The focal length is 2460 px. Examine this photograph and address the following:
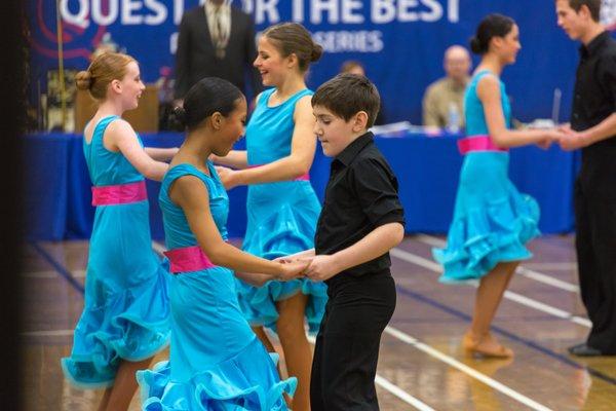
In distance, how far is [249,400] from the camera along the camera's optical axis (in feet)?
26.0

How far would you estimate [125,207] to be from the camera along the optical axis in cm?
997

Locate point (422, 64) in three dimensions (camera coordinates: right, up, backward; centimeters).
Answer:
(116, 143, -2492)

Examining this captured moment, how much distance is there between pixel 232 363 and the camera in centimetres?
808

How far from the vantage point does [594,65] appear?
13.8m

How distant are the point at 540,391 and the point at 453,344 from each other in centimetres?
223

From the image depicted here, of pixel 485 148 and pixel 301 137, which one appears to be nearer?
pixel 301 137

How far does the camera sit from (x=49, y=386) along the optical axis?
31.6 feet

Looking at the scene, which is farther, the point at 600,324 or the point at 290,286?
the point at 600,324

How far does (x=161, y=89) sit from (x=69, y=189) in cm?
212

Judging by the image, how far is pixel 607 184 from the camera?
542 inches

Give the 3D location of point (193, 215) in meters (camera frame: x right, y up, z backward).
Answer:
(-0.37, -0.03, -7.87)

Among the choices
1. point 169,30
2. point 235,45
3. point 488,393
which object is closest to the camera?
point 488,393

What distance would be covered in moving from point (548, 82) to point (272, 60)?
585 inches

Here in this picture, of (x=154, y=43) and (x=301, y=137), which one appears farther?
(x=154, y=43)

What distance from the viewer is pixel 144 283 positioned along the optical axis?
1008 centimetres

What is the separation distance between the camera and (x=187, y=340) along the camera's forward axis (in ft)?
26.8

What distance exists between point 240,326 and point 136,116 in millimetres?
7510

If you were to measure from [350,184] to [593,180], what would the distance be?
6026 mm

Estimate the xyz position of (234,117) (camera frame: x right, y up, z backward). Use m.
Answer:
(-0.24, 0.29, -8.17)

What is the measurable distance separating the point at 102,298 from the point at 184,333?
1.89m

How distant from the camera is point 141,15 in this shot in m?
23.8

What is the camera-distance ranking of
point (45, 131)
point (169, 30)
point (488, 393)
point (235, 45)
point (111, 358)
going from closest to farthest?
point (45, 131)
point (111, 358)
point (488, 393)
point (235, 45)
point (169, 30)
